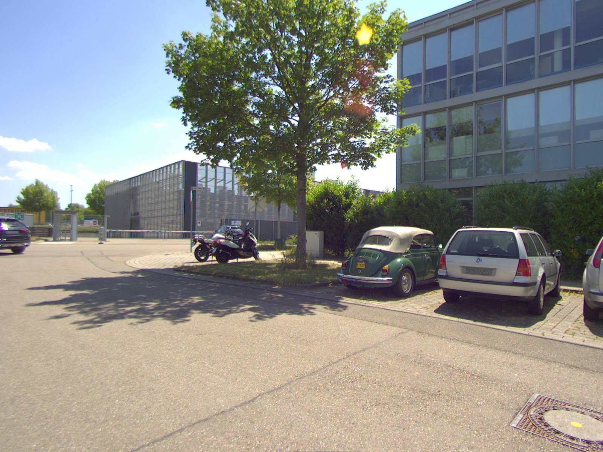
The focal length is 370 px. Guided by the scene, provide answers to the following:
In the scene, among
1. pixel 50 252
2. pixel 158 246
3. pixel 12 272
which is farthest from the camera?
pixel 158 246

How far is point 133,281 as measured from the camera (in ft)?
29.2

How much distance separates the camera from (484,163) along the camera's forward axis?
15.7 m

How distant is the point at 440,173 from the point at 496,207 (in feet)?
17.4

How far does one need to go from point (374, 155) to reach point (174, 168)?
1482 inches

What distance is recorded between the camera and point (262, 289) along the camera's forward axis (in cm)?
807

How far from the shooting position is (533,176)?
12.0 m

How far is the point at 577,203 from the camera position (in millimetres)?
9926

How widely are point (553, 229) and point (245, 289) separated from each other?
927 cm

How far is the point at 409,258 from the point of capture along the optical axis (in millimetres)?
7917

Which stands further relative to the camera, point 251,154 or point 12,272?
point 251,154

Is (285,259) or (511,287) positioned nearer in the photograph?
(511,287)

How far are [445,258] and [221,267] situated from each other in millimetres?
6086

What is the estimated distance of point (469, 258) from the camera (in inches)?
245

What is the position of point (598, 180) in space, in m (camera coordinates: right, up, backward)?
(8.18, 1.21, -9.71)

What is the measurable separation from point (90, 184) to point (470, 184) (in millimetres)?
80925

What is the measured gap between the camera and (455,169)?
54.2 feet

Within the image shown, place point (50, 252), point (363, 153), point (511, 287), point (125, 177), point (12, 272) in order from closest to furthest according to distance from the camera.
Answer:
point (511, 287)
point (12, 272)
point (363, 153)
point (50, 252)
point (125, 177)

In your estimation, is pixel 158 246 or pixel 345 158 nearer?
pixel 345 158

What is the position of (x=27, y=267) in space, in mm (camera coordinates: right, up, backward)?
(-7616, -1121, -10869)

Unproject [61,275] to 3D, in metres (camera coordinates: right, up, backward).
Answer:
(-5.89, -1.17, -9.55)

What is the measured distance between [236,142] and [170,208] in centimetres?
3836

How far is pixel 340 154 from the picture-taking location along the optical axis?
11.3m
